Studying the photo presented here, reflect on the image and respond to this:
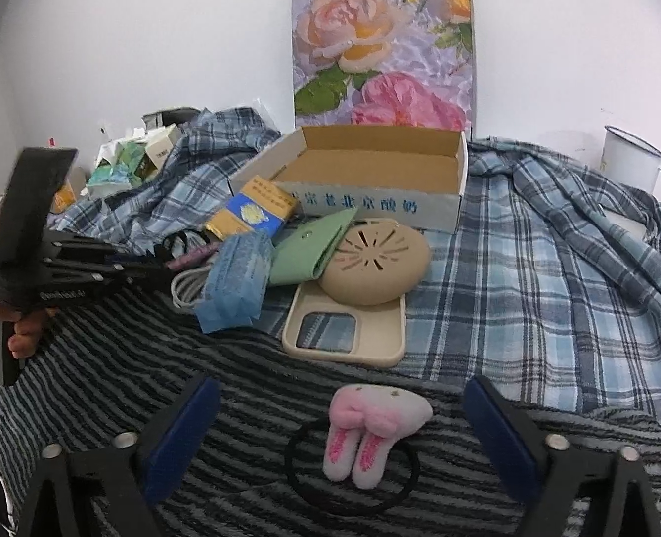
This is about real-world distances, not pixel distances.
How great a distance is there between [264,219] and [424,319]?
0.526 ft

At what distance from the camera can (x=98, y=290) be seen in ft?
0.533

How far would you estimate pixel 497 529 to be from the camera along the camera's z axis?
7.3cm

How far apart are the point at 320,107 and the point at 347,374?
44.8 centimetres

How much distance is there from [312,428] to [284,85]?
0.587 m

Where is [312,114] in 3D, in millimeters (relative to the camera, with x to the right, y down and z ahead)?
(-31, -262, 471)

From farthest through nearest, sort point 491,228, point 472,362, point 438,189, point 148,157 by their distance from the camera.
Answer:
point 148,157
point 438,189
point 491,228
point 472,362

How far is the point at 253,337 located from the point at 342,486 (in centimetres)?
10.6

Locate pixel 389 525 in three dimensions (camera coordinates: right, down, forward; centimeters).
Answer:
(2.3, 10.1, 8.6)

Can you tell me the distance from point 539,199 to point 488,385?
0.854ft

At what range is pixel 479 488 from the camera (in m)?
0.092

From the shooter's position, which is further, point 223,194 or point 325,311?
point 223,194

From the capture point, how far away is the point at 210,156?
0.477 metres

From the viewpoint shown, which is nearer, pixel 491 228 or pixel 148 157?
pixel 491 228

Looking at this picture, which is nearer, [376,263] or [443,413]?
[443,413]

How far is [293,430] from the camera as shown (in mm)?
127

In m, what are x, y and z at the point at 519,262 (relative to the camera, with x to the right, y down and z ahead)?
(0.154, -0.008, 0.213)

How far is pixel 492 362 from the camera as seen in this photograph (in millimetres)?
152

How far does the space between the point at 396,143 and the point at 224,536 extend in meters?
0.438

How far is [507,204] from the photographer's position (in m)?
0.275

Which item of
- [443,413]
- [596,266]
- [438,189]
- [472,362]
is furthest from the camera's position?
[438,189]

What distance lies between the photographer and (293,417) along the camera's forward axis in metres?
0.136

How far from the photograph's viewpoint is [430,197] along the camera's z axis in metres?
0.237
